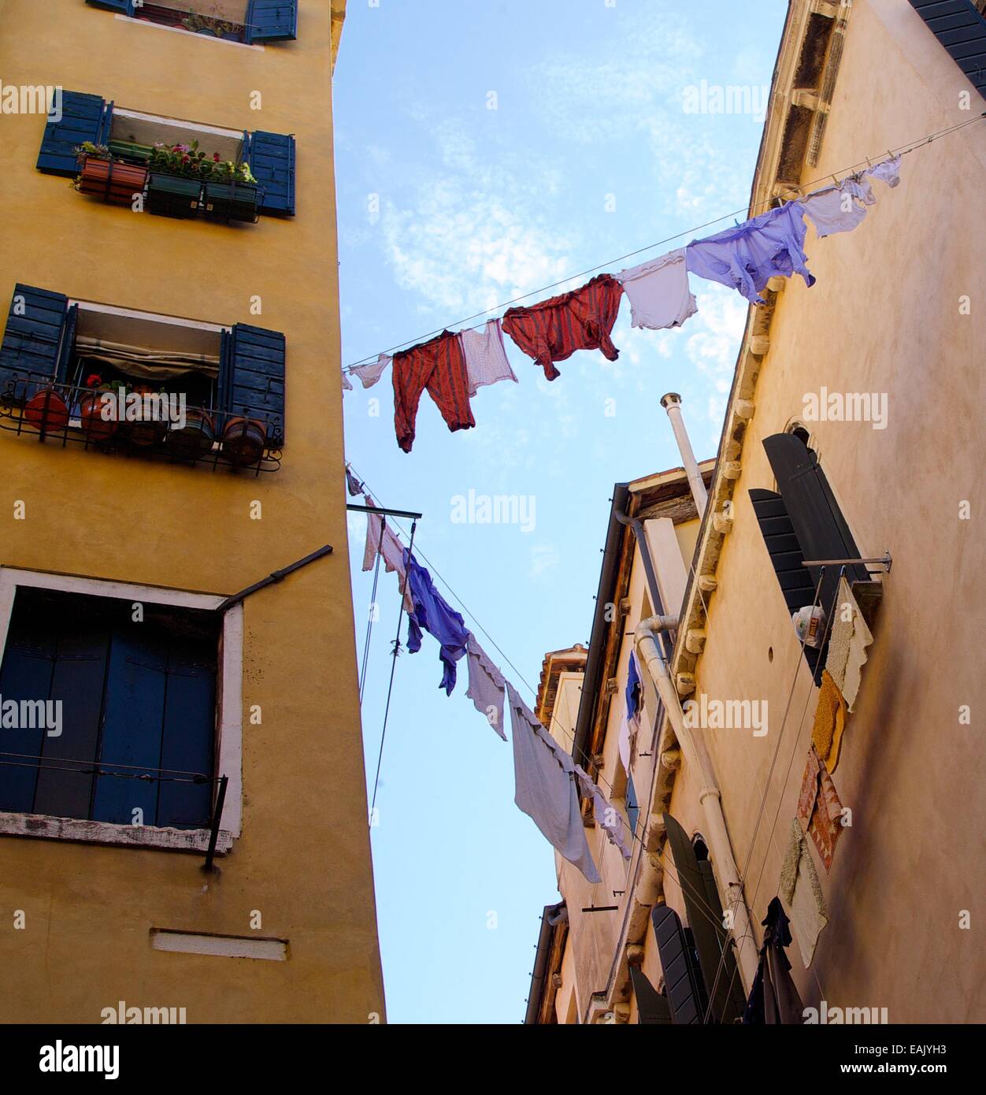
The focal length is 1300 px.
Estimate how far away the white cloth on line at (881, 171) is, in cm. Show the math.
Endpoints: (865, 172), (900, 172)
Actual size ~ 27.4 cm
Size in the image = 900 - 865 = 35 px
Depth = focal length * actual size / size in the image = 1300 * 27.4 / 35 = 1017.7 cm
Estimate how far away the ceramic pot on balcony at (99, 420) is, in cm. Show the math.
Endpoints: (98, 390), (98, 443)
Actual size ~ 38.8 cm
Size in the image = 443 - 390 = 53 px
Depth = focal length * actual size / size in the image = 1300 * 38.8 / 53 = 951.7 cm
